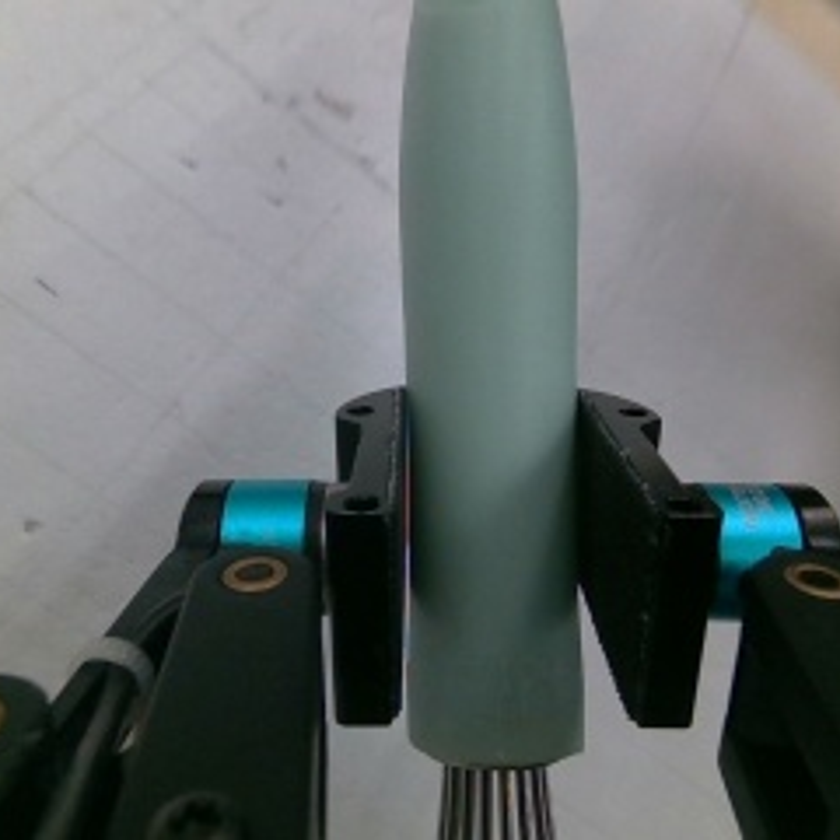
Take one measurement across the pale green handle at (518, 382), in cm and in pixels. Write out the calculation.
Real size ~ 2.0 cm
Edge pixels: (412, 383), (577, 382)
Size in the image = sqrt((577 - 412)**2 + (383 - 382)**2) = 165 px
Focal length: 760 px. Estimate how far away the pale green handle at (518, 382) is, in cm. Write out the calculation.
Depth = focal length * real size / size in the image = 760 * 2.0 / 165 = 9.2 cm
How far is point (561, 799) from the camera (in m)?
0.157
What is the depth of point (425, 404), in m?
0.094
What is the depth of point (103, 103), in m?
0.159
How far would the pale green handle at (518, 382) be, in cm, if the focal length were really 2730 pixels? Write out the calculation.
Depth = focal length * real size / size in the image = 2730 * 2.0 / 165 = 33.1 cm
